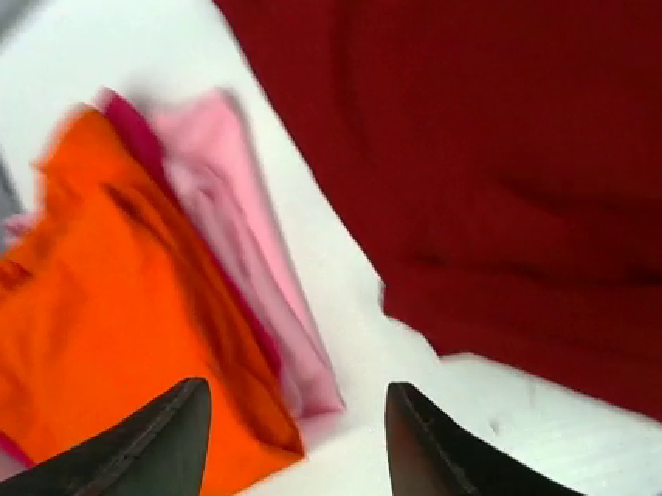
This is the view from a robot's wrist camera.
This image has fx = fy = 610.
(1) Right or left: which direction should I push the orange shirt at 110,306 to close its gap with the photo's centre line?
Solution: right
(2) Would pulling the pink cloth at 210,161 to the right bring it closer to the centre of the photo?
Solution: yes
